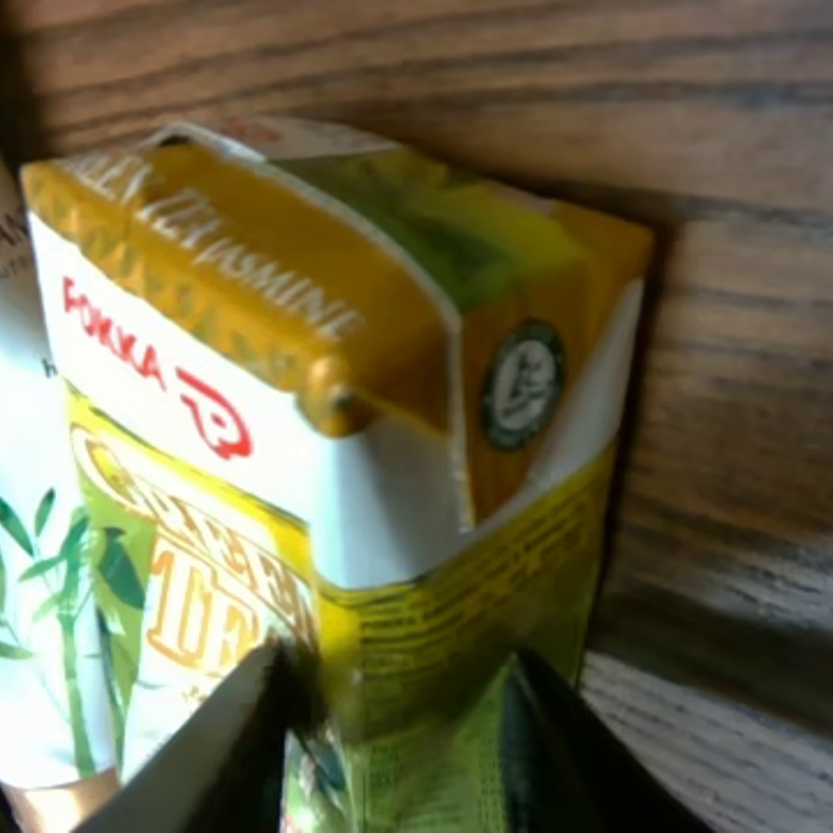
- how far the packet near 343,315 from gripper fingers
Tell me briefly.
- It's 5.7 cm.
